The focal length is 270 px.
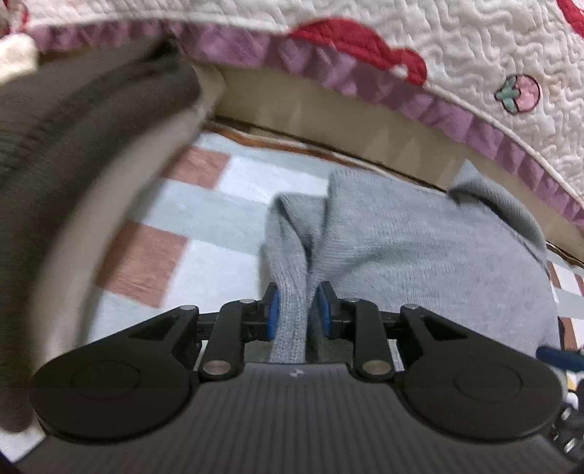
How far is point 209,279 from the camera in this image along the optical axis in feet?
0.671

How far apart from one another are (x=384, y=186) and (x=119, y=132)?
0.646 ft

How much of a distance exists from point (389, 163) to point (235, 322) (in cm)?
34.9

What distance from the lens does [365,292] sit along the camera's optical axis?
0.140 metres

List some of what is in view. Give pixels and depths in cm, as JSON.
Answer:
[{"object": "white quilt", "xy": [456, 55], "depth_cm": 23.4}]

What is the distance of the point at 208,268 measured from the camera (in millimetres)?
211

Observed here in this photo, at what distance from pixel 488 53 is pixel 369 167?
0.773 ft

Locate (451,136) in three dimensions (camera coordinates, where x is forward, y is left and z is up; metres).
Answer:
(0.306, -0.208, 0.119)

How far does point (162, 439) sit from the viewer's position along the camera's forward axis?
0.035 metres

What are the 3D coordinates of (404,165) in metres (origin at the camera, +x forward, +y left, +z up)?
(0.369, -0.158, 0.089)

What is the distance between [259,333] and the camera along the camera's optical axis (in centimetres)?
9.9

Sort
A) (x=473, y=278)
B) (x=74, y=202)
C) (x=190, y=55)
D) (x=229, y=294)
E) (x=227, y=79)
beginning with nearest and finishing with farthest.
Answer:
(x=74, y=202) < (x=473, y=278) < (x=229, y=294) < (x=190, y=55) < (x=227, y=79)

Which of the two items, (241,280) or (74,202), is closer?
(74,202)

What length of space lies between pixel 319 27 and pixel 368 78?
3.26 inches

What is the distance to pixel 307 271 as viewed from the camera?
0.497 ft

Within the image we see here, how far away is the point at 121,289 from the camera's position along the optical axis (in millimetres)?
176

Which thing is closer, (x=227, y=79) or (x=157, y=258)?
(x=157, y=258)

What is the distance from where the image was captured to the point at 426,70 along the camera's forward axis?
0.259 meters
